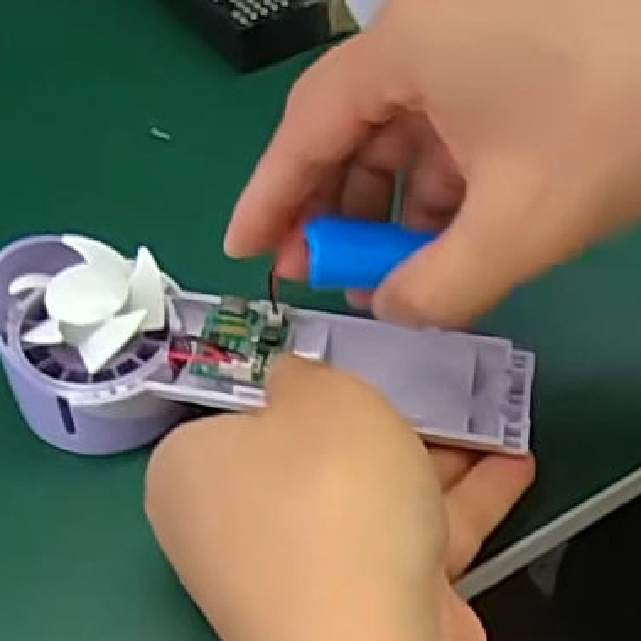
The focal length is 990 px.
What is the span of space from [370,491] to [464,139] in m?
0.091

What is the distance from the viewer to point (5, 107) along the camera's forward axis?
1.667ft

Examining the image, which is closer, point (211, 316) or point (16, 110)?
point (211, 316)

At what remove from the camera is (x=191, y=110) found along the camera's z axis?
50.6cm

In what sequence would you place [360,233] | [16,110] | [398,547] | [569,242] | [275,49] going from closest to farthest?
[398,547], [569,242], [360,233], [275,49], [16,110]

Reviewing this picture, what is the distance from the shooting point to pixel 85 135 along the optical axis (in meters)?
0.518

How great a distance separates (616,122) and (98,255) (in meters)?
0.170

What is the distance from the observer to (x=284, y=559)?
8.18 inches

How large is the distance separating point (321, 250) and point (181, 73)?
9.12 inches

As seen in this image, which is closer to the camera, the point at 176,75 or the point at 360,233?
the point at 360,233

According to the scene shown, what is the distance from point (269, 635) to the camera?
200 millimetres

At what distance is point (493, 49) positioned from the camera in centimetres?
24.0

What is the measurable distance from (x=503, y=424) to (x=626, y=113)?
4.23 inches

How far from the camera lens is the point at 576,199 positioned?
0.795 ft

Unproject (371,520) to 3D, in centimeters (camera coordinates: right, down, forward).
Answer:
(1.1, 4.4, 21.8)

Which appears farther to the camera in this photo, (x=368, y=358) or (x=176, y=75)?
(x=176, y=75)

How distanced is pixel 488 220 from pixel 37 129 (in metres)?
0.333

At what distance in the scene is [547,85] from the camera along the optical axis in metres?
0.236

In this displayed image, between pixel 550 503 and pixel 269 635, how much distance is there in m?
0.144

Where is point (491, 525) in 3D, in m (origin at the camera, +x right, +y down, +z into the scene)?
(0.050, 0.060, 0.290)

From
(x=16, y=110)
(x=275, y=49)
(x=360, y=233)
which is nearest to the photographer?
(x=360, y=233)

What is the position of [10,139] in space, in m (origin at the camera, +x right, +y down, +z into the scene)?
(-0.163, -0.095, 0.516)

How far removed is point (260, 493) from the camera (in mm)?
220
